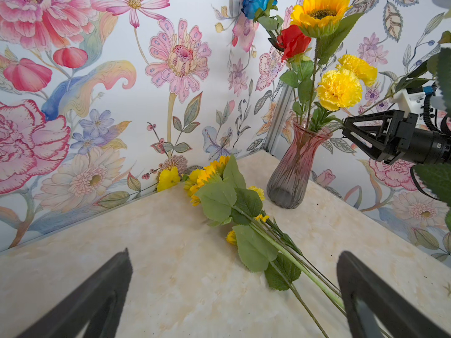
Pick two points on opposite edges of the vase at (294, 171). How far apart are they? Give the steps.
Physical size ≈ 20.8 cm
Edge pixels: (280, 206), (311, 131)
Size in the image = √((311 − 280)² + (206 − 131)²) = 81 px
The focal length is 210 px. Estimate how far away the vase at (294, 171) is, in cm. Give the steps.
Distance = focal length × physical size / size in the image = 210 × 20.8 / 81 = 53.9 cm
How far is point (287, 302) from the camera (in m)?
0.364
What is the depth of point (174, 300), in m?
0.321
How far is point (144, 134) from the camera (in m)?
0.433
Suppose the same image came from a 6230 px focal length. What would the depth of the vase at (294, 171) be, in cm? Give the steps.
Distance = focal length × physical size / size in the image = 6230 × 20.8 / 81 = 1599.8 cm
